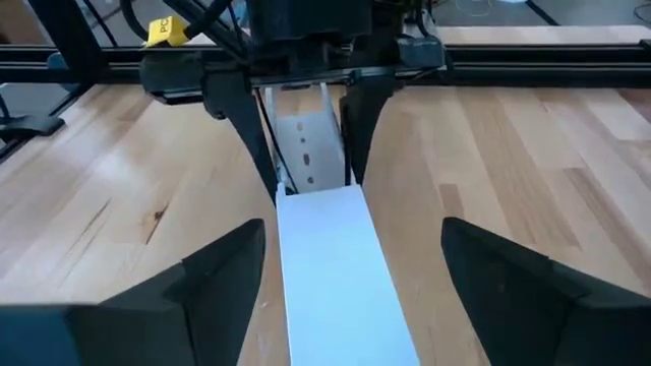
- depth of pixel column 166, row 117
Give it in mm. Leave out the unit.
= 365
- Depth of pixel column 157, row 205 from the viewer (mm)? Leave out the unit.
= 270
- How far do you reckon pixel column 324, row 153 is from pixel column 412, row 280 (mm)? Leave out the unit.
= 101
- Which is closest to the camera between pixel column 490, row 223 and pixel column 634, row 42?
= pixel column 490, row 223
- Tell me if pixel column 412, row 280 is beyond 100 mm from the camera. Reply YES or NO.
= YES
